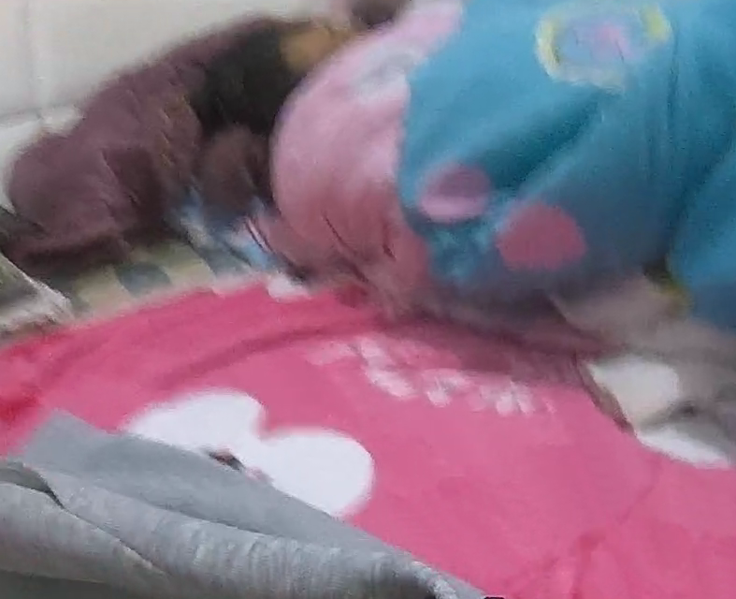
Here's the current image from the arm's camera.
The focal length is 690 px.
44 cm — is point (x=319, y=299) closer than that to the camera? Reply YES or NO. NO.
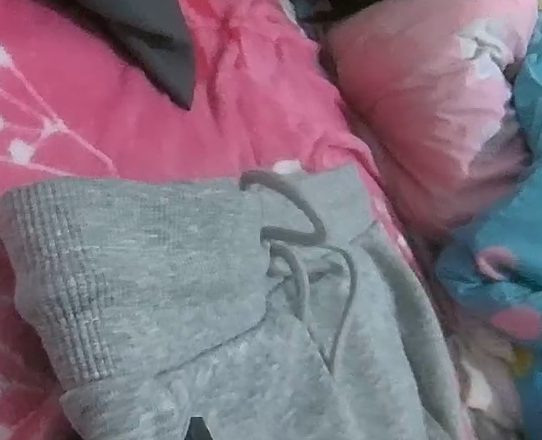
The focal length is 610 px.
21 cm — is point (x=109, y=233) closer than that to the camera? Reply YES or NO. YES.
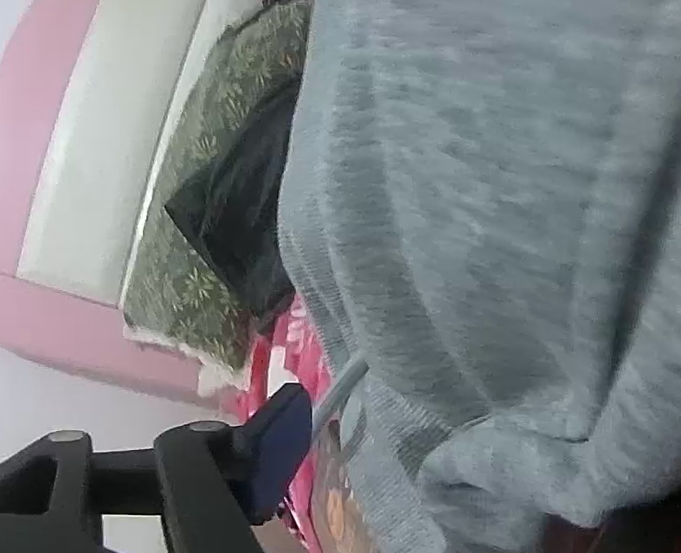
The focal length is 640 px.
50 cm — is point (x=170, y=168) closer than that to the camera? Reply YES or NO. NO.
